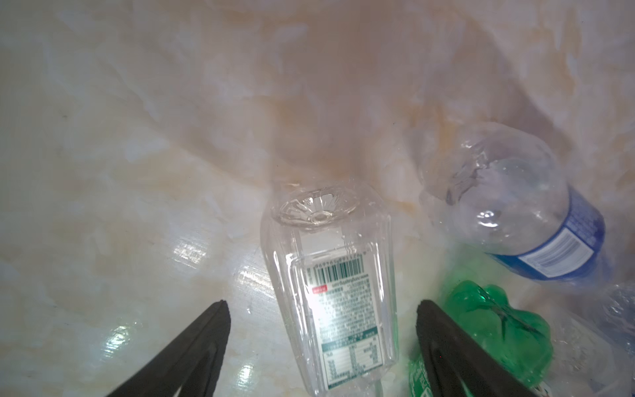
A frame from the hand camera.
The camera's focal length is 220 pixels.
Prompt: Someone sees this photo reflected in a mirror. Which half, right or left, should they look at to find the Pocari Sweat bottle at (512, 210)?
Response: Left.

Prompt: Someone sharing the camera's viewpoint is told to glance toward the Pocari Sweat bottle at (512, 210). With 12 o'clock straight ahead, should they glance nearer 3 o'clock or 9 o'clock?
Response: 3 o'clock.

